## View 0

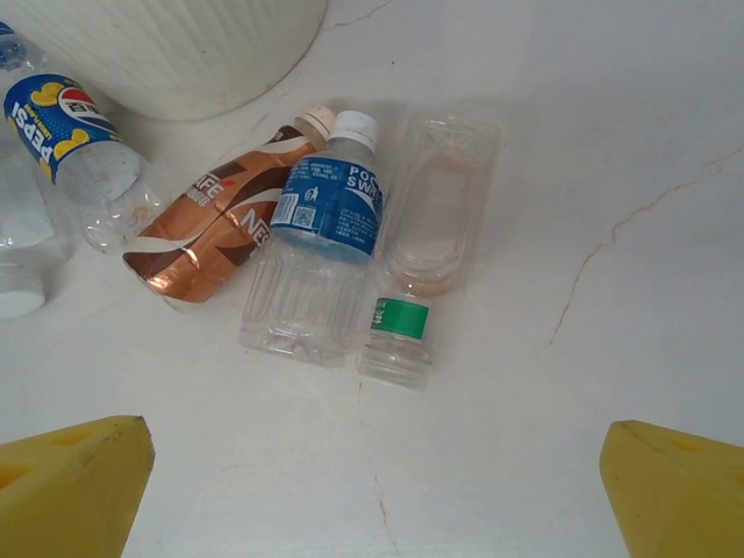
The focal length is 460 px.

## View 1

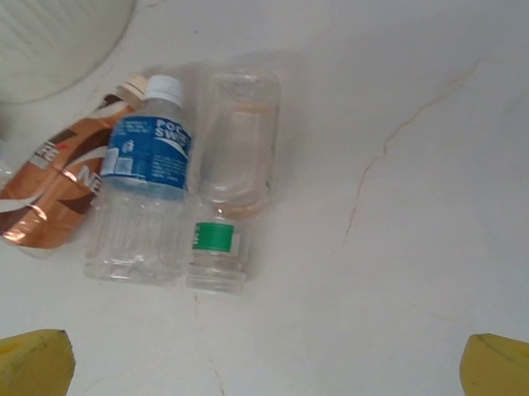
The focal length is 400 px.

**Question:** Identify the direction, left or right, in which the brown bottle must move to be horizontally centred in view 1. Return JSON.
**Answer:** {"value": "right"}

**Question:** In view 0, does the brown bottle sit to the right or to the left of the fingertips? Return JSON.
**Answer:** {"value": "left"}

